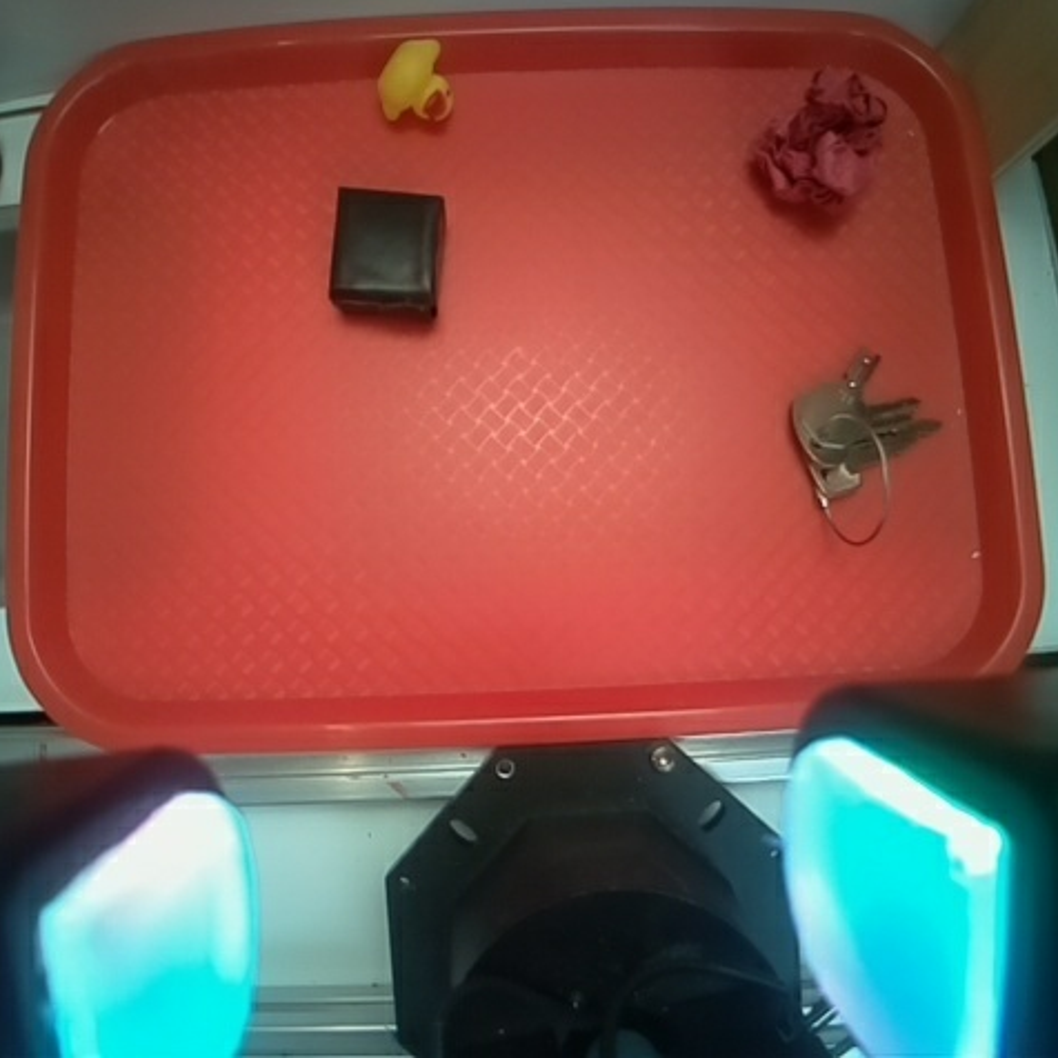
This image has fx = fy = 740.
The straight-line distance between the red paper at (823, 141) and the big red tray at (521, 594) is 8.4 inches.
The span of the small yellow duck from edge to edge is 1.1 inches.
The width of the black block is 1.6 inches.
The 3D distance between the small yellow duck at (412, 83) and the black block at (387, 245) comes to 3.0 inches.
